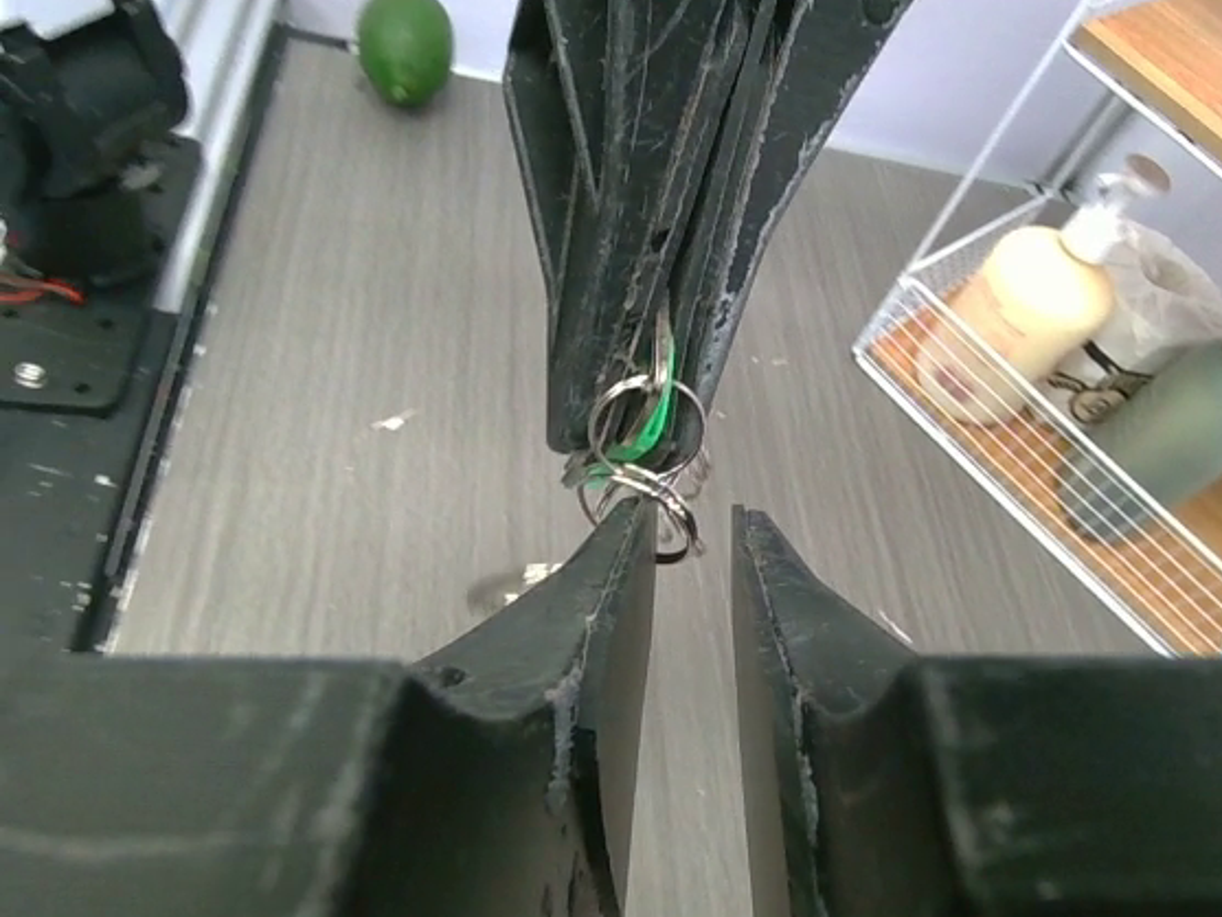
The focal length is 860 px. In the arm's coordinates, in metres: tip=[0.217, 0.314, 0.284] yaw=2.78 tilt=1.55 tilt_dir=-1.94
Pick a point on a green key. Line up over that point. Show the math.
Green key: pixel (639, 444)
Going straight down, the gripper lands at: (485, 853)
Gap right in the image ≈ -0.013 m (measured in the arm's xy plane; from this camera angle, the point appears right of the landing spot)
Gap up in the image ≈ 0.001 m
Image right, in the arm's axes = (cos(yaw), sin(yaw)) = (cos(2.78), sin(2.78)) = (-0.935, 0.354)
Image up, in the arm's axes = (-sin(yaw), cos(yaw)) = (-0.354, -0.935)
Move = gap right × image right + gap up × image up = -0.013 × (-0.935, 0.354) + 0.001 × (-0.354, -0.935) = (0.012, -0.006) m
Goal = tip + move = (0.217, 0.314) + (0.012, -0.006) = (0.229, 0.308) m
Distance to move = √(0.012² + (-0.006)²) = 0.013 m
Lined up before moving (within 0.02 m)? 0.013 < 0.02, so yes
